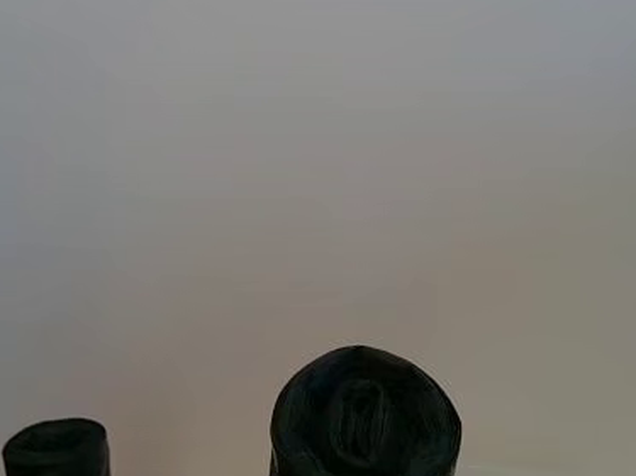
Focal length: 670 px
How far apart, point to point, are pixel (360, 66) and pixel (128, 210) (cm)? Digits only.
17.8
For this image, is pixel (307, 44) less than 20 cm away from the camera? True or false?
False.
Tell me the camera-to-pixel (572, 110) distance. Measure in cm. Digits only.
38.2
